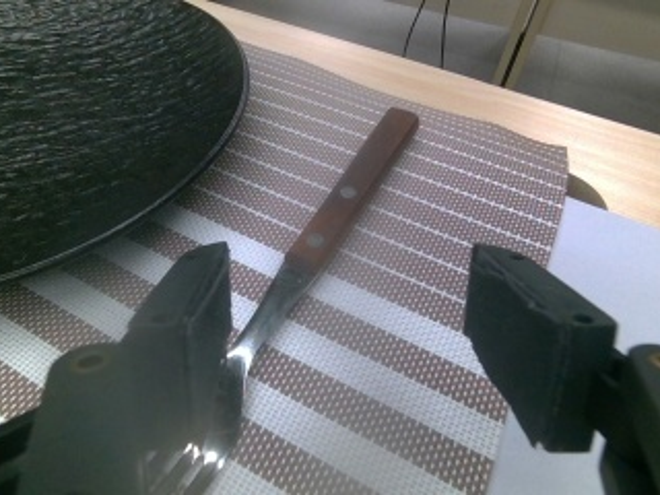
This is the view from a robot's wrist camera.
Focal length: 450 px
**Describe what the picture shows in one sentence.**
A fork with a brown wooden handle lies on a striped brown and white placemat beside a dark textured plate, with two dark gripper fingers in the foreground.

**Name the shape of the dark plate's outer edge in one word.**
Round

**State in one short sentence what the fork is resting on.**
The fork is resting on a striped placemat.

**What distance is the surface at (x=110, y=27) from the camera at?**
22.9 cm

**Do you think the wooden-handled fork located at (x=326, y=234) or the surface at (x=605, y=147) is closer to the camera?**
The wooden-handled fork located at (x=326, y=234)

